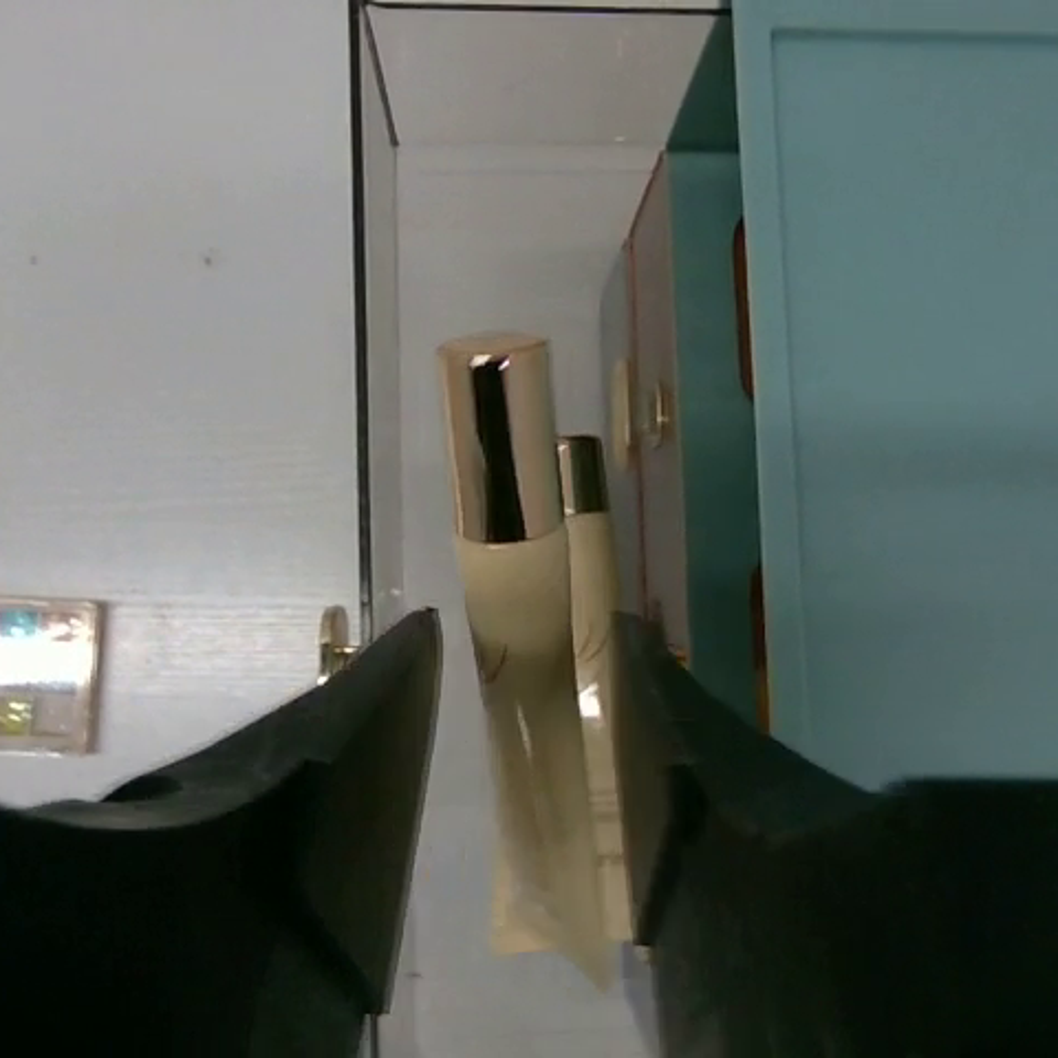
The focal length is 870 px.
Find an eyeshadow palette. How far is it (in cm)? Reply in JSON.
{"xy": [14, 662], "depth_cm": 39.1}
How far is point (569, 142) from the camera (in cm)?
43.8
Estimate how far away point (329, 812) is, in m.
0.08
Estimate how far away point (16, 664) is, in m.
0.39
